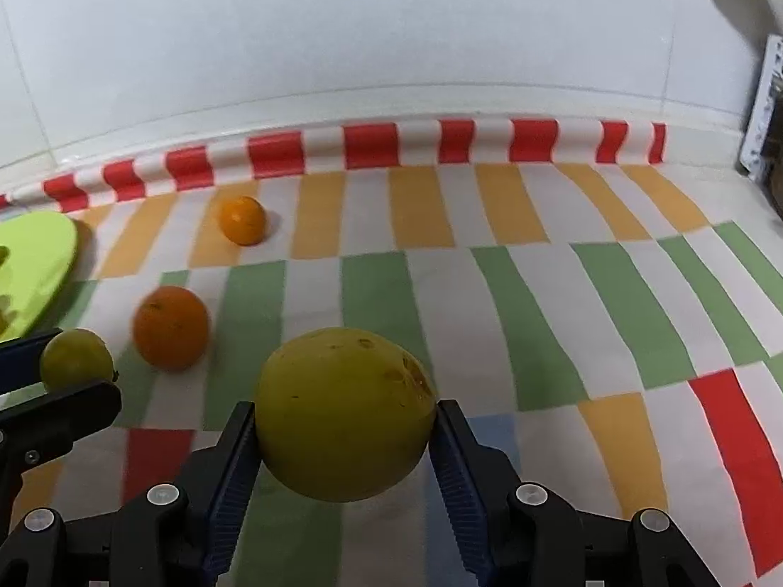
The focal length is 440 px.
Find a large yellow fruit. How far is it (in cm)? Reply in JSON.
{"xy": [345, 405], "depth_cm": 9.9}
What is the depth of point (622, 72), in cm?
29.5
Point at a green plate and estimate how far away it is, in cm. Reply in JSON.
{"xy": [33, 270], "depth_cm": 28.2}
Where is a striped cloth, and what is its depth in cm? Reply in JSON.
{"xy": [613, 335], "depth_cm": 19.8}
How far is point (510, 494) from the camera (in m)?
0.076
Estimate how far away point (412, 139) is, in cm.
32.3
